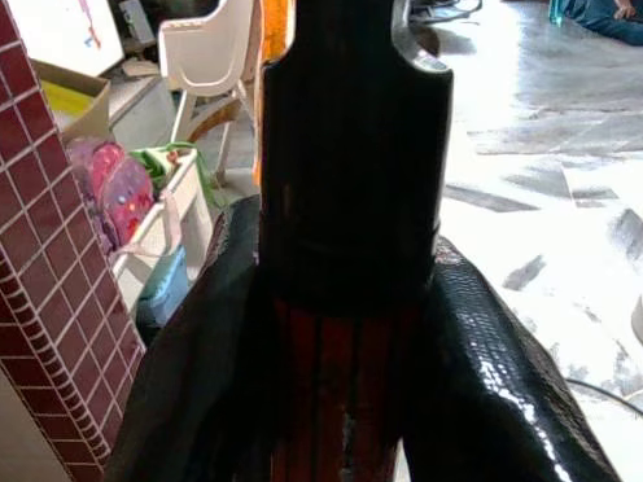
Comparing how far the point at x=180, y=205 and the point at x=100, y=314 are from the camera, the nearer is the point at x=100, y=314.
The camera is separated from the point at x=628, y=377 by 104 cm.
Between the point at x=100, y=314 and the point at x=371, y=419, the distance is 69 cm.
